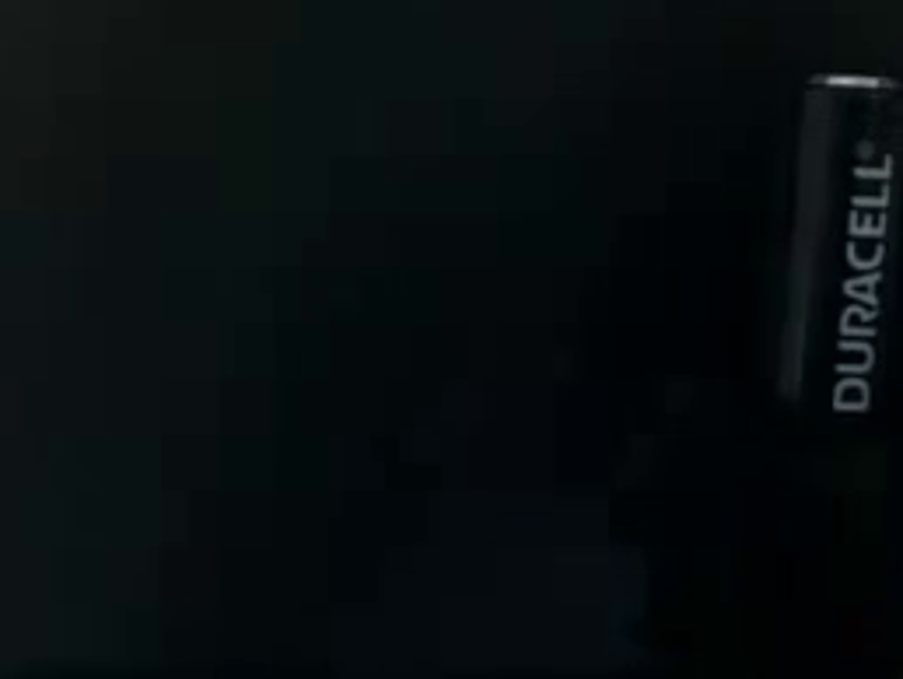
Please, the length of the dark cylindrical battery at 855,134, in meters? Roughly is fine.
About 0.03 meters
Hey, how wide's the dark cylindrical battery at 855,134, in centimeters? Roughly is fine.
About 1 centimeter
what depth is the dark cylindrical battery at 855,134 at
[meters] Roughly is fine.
About 0.11 meters
